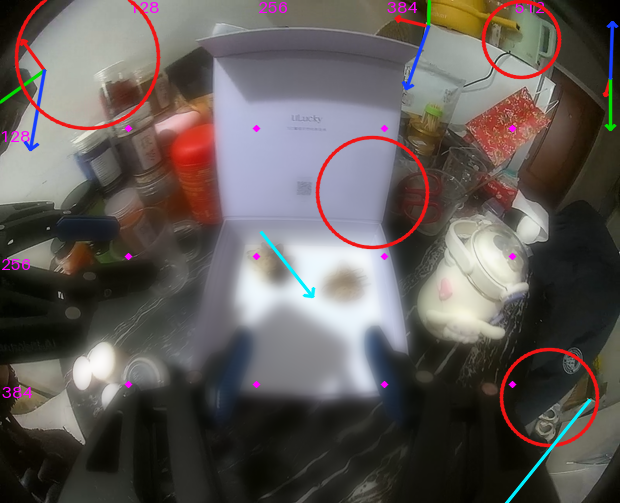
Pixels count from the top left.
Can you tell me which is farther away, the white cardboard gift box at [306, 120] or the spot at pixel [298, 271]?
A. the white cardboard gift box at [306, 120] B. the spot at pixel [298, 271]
B. the spot at pixel [298, 271]

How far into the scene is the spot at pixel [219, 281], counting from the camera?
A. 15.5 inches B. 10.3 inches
B. 10.3 inches

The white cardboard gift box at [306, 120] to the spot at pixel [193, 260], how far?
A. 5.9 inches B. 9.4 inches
B. 9.4 inches

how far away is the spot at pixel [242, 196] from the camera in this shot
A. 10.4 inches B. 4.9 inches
A. 10.4 inches

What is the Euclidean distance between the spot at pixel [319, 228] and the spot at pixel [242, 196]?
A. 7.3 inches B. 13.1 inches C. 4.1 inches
C. 4.1 inches

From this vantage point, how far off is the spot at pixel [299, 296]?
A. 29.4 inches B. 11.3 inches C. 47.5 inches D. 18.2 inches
B. 11.3 inches

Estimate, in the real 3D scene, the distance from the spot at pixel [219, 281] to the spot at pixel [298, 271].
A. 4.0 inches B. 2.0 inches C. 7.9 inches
A. 4.0 inches

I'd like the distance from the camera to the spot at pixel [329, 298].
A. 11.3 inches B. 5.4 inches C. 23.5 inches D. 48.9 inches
A. 11.3 inches

